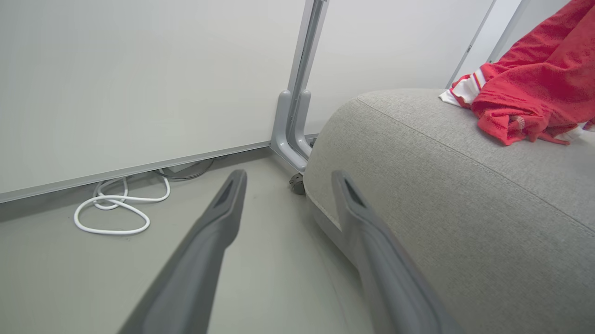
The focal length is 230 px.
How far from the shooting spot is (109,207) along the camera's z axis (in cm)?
47.4

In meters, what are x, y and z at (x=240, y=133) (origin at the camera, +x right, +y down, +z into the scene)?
(-0.157, -0.074, 0.619)

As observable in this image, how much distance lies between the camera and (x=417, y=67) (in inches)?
38.85

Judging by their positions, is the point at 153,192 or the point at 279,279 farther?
the point at 153,192

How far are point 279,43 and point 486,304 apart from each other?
0.592m

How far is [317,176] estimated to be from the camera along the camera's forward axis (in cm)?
44.4

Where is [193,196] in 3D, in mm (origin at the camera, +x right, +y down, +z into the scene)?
(-259, 90, 559)

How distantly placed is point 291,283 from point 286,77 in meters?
0.495

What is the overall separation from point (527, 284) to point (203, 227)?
31.8cm

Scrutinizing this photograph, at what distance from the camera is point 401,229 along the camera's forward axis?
1.041 ft

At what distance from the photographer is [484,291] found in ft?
0.810

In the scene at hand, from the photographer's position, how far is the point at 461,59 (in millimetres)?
1198

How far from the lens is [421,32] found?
2.792 ft

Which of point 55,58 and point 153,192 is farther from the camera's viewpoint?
point 153,192

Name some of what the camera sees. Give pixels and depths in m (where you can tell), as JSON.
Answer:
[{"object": "seat", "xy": [465, 209], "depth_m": 0.257}, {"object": "white cable", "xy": [116, 209]}, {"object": "grey post", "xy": [297, 116], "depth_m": 0.700}]

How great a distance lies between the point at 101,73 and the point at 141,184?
11.12 inches

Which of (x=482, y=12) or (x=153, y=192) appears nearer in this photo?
(x=153, y=192)

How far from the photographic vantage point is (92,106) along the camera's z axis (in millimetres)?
380
